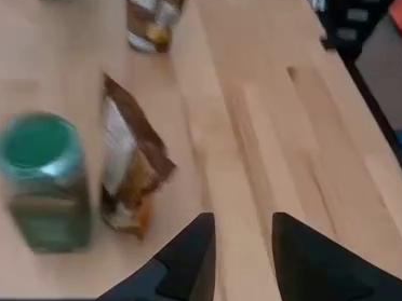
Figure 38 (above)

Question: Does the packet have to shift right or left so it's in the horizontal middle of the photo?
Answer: right

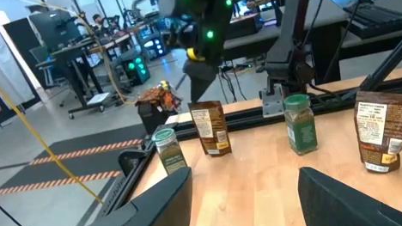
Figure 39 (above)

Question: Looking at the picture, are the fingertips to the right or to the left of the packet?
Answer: left

